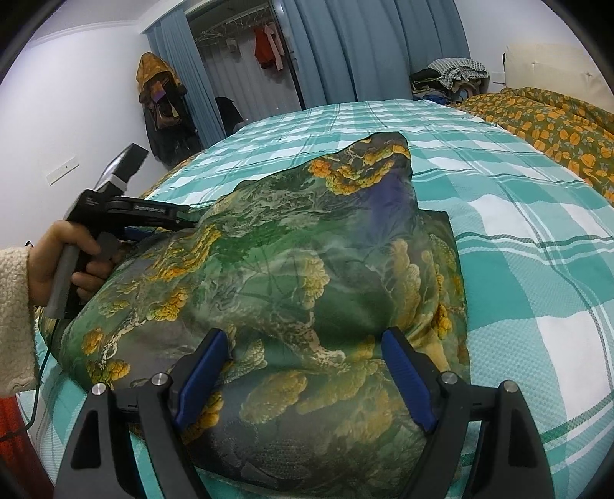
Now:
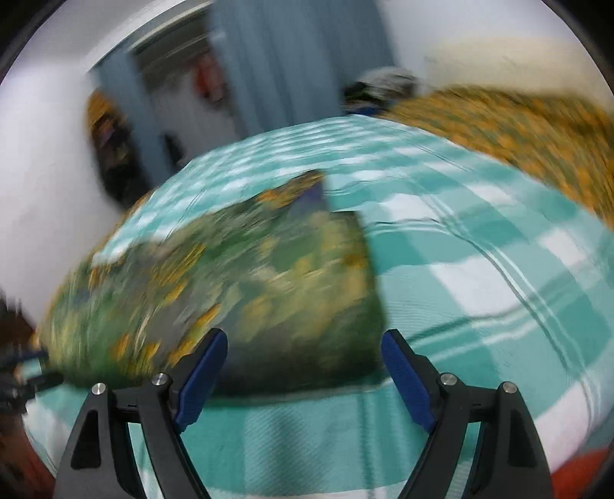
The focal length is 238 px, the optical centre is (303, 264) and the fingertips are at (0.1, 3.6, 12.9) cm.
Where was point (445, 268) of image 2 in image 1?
[551, 323]
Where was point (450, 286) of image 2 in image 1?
[554, 355]
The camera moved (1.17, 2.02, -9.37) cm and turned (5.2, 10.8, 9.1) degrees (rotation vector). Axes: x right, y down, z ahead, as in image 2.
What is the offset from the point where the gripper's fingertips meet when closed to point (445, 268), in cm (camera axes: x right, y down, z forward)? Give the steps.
In image 1: (551, 323)
Lens distortion: too large to triangulate
Depth by eye ≈ 21.1 cm
Right of the camera ≈ 14.5 cm
Down from the camera ≈ 0.4 cm
From the fingertips = (right, down, depth) − fingertips = (14.5, 0.4, 21.1) − (0.1, 3.6, 12.9) = (14.4, -3.2, 8.2) cm
Is that point where the fingertips would close? no
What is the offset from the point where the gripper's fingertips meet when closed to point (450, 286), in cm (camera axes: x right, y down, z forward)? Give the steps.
In image 1: (554, 355)
Lens distortion: too large to triangulate
Depth by eye ≈ 19.0 cm
Right of the camera ≈ 13.7 cm
Down from the camera ≈ 2.0 cm
From the fingertips = (right, down, depth) − fingertips = (13.7, 2.0, 19.0) − (0.1, 3.6, 12.9) = (13.6, -1.6, 6.1) cm
Is that point where the fingertips would close? no
